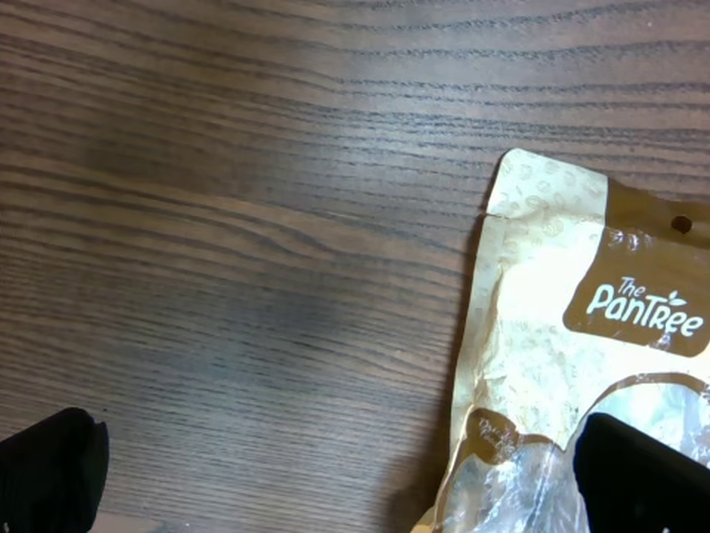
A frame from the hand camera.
1. I need to know: is pixel <499, 150> nearer the camera than pixel <213, 471> is? (Y/N)
Y.
2. I need to know: is pixel <119, 113> nearer the camera than pixel <616, 390> is? (Y/N)
Y.
3. Pixel <119, 113> to pixel <213, 471>, how far? Tell me briefly.
Roughly 16.1 cm.
4. So how far away from us is pixel <556, 166> in this picture? Answer in a sentence.
Pixel <556, 166> sits about 19.4 cm away.
5. Looking at this photo, what's the depth of pixel <570, 145>? Answer in a sentence.
The camera is 19.3 cm from pixel <570, 145>.
6. Estimate the true distance between pixel <616, 390> and pixel <556, 166>. Tell me briefly.
Straight line: 9.9 cm.
